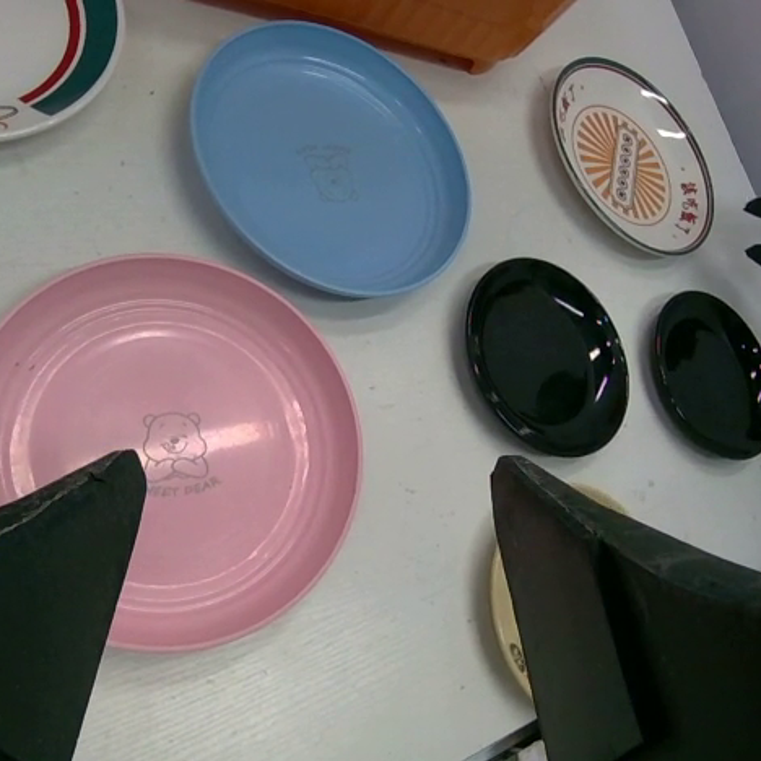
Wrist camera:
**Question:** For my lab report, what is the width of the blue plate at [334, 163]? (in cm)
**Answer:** 19.8

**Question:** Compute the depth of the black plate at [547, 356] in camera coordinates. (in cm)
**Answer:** 46.5

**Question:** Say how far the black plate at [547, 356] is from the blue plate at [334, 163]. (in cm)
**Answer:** 20.5

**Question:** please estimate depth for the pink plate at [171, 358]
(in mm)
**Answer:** 346

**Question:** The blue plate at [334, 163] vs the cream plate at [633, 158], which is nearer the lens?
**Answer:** blue plate

